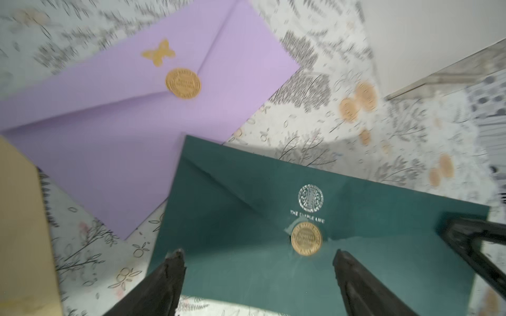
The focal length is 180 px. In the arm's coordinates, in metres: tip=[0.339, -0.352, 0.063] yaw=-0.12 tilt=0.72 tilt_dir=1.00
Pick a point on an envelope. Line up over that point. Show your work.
Envelope: pixel (247, 219)
Going straight down, the gripper lands at: (235, 238)
Gap right in the picture: about 0.009 m
Gap up in the picture: about 0.013 m
Picture right, in the arm's axes = (cos(yaw), sin(yaw)) = (cos(-0.12), sin(-0.12)) = (0.993, -0.120)
Picture up, in the arm's axes = (-sin(yaw), cos(yaw)) = (0.120, 0.993)
Move = gap right * picture right + gap up * picture up = 0.009 * (0.993, -0.120) + 0.013 * (0.120, 0.993) = (0.010, 0.012) m
New position = tip + move = (0.339, -0.352) + (0.010, 0.012) = (0.349, -0.340) m
Length of the move = sqrt(0.010^2 + 0.012^2) = 0.016 m
Lined up already (within 0.02 m)? 0.016 < 0.02, so yes
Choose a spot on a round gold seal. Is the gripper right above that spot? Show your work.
Round gold seal: pixel (306, 238)
Going straight down, the gripper lands at: (235, 238)
Gap right in the picture: about 0.055 m
Gap up in the picture: about -0.002 m
Picture right, in the arm's axes = (cos(yaw), sin(yaw)) = (cos(-0.12), sin(-0.12)) = (0.993, -0.120)
Picture up, in the arm's axes = (-sin(yaw), cos(yaw)) = (0.120, 0.993)
Move = gap right * picture right + gap up * picture up = 0.055 * (0.993, -0.120) + (-0.002) * (0.120, 0.993) = (0.054, -0.009) m
New position = tip + move = (0.339, -0.352) + (0.054, -0.009) = (0.393, -0.361) m
Length of the move = sqrt(0.054^2 + (-0.009)^2) = 0.055 m
Lined up (within 0.02 m)? 0.055 >= 0.02, so no
